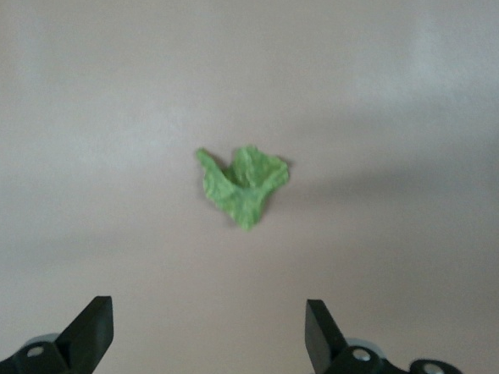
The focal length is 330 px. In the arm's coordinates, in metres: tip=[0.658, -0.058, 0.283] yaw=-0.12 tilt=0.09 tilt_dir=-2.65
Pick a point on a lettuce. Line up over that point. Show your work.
Lettuce: at (243, 184)
Where the gripper would land: (237, 210)
Error right in the image ≈ 0.008 m
Error up in the image ≈ 0.033 m
Image right, in the arm's axes = (cos(yaw), sin(yaw)) = (cos(-0.12), sin(-0.12)) = (0.993, -0.120)
Image up, in the arm's axes = (-sin(yaw), cos(yaw)) = (0.120, 0.993)
Move = error right * image right + error up * image up = 0.008 * (0.993, -0.120) + 0.033 * (0.120, 0.993) = (0.012, 0.032) m
Target = tip + move = (0.658, -0.058) + (0.012, 0.032) = (0.670, -0.026) m
Distance to move = sqrt(0.012^2 + 0.032^2) = 0.034 m
Lined up to begin with (within 0.02 m)? 0.034 >= 0.02, so no
